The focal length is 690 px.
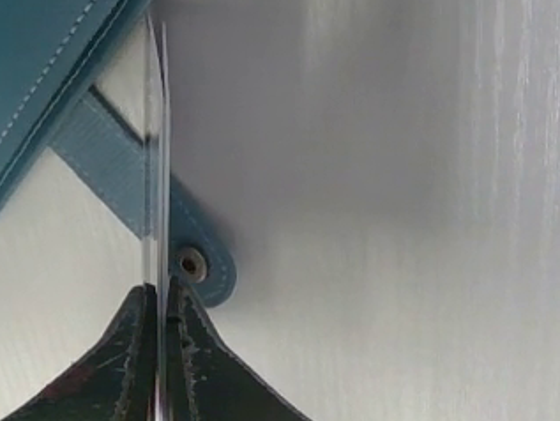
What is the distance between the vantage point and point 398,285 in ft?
0.523

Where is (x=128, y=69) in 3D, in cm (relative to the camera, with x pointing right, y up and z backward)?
(-3.4, 3.2, -15.3)

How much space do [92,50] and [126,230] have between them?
0.053m

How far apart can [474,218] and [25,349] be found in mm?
143

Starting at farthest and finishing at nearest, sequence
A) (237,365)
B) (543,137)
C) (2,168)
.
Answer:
(2,168) > (543,137) > (237,365)

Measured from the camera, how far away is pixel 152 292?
0.134 meters

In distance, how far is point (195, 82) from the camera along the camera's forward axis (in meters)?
0.151

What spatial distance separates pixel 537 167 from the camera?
13.8cm

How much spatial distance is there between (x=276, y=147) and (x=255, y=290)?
1.56 inches

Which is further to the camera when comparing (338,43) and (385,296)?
(385,296)

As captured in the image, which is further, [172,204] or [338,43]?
[172,204]

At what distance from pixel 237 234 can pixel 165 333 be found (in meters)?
0.058

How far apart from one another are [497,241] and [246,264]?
5.7 cm

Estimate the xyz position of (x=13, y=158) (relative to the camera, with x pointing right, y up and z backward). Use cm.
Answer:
(-6.2, 1.2, -15.5)

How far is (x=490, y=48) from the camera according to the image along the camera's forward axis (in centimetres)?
13.1

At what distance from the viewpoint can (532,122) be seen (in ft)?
0.443

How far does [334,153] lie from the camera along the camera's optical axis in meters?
0.149

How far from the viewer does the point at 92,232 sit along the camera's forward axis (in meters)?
0.180

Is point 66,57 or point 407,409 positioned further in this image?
point 407,409

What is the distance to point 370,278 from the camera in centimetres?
16.1

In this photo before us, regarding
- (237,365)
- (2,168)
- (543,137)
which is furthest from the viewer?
(2,168)

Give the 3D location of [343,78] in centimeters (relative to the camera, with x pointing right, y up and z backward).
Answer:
(1.2, 2.6, -14.1)
